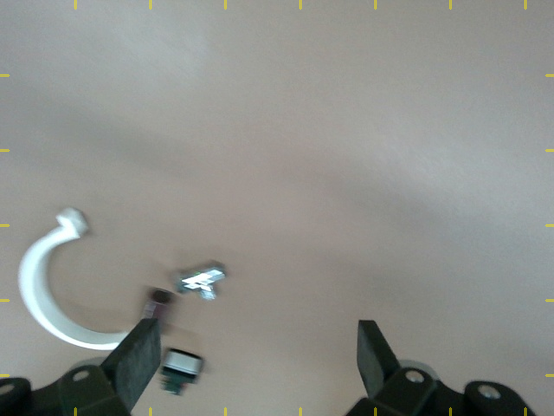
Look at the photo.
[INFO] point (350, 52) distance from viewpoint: 0.350 m.
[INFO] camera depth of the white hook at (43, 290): 0.418 m.
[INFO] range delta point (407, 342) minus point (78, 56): 0.115 m.
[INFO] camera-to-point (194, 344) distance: 0.451 m.
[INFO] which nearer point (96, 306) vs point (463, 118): Point (463, 118).
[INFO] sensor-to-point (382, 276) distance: 0.429 m.
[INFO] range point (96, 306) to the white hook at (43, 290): 0.065 m.
